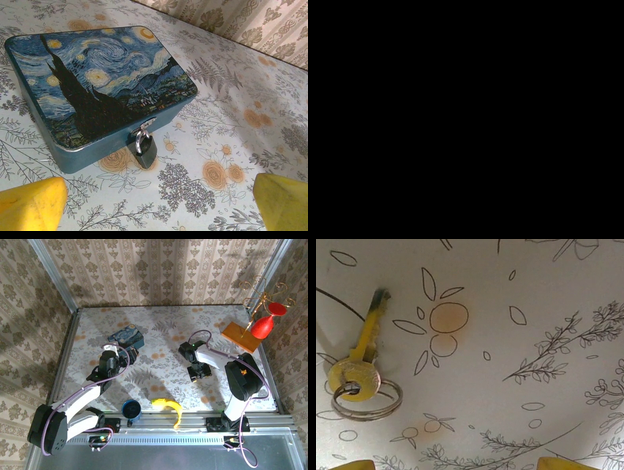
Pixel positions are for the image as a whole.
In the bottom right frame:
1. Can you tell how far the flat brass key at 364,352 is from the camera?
around 0.094 meters
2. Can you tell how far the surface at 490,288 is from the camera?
around 0.098 meters
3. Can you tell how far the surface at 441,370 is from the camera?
around 0.109 meters
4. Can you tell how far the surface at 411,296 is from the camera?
around 0.091 meters
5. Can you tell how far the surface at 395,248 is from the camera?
around 0.083 meters
